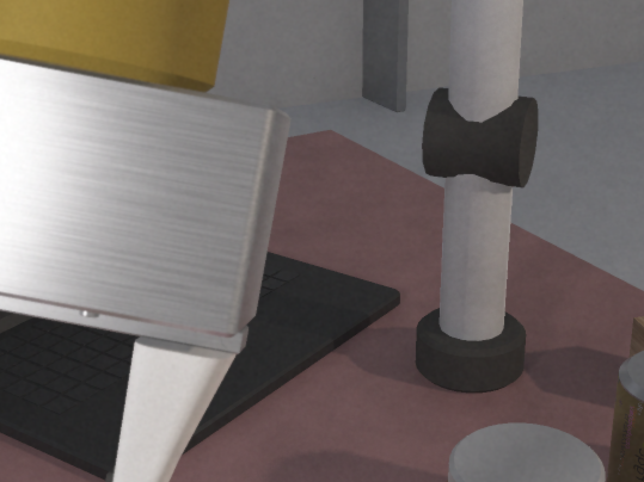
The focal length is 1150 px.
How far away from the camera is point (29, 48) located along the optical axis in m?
0.26

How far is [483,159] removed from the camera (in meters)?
0.75

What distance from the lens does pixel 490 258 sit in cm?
78.4

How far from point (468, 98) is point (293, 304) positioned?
0.25 metres

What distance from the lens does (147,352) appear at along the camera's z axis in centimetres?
28.1

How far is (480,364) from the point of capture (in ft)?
2.61

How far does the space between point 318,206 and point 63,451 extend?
1.528 ft

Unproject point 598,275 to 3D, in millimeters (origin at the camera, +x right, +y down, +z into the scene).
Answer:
(239, 30, 989)

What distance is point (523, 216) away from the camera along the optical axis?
2.94 metres

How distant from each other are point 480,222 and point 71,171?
1.714 feet

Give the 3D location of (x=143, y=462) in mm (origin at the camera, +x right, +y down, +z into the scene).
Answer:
(-44, 55, 288)

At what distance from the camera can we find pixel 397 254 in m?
1.03

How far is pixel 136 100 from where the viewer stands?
10.82 inches

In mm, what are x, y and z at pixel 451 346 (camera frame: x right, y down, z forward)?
(90, 74, 801)

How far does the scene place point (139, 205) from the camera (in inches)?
10.87

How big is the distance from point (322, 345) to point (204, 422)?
130 millimetres
